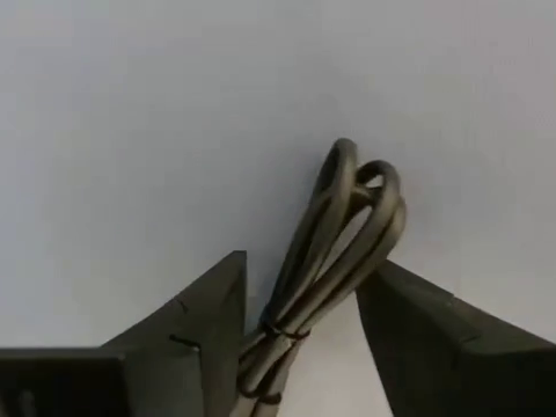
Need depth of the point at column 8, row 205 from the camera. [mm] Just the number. 121
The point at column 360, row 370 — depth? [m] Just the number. 0.124
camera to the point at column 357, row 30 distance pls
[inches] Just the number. 4.1
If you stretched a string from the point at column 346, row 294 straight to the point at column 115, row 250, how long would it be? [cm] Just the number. 7.5
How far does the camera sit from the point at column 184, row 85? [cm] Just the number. 10.8
